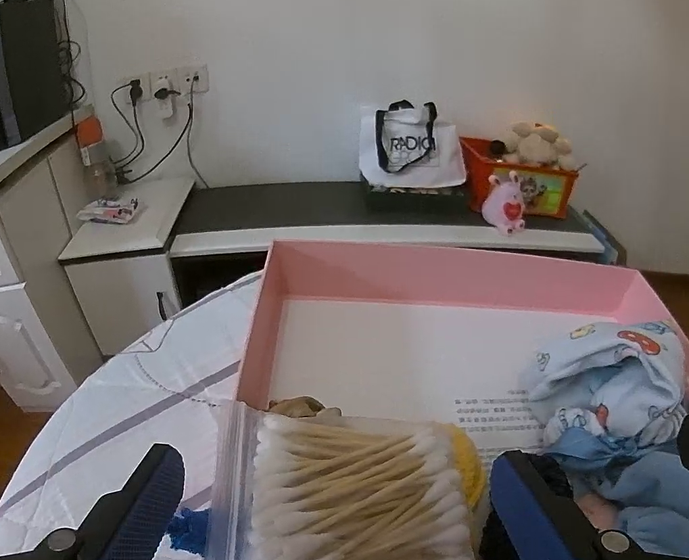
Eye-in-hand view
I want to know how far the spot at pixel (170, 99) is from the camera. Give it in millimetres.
Approximately 1084 millimetres.

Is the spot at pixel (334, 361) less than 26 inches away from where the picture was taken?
Yes.

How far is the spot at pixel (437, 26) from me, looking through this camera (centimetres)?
Somewhere near 105.4 centimetres.

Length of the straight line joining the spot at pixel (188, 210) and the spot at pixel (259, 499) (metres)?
It comes to 1.126 metres.

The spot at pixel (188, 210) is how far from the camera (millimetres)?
About 1136 millimetres.

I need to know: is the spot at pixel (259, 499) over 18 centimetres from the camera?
No.

